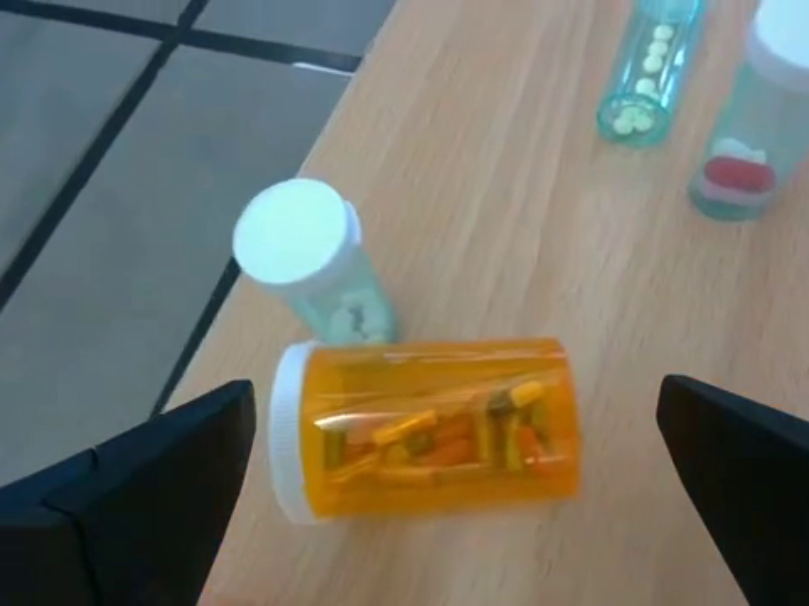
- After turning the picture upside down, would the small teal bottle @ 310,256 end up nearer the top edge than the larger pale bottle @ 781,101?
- yes
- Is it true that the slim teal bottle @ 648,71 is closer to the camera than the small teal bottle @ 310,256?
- no
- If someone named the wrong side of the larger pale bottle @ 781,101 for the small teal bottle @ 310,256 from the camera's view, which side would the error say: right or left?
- right
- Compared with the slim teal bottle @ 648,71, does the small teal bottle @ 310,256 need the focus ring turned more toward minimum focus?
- yes
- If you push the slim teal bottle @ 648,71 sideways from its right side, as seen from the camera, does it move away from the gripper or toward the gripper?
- toward the gripper
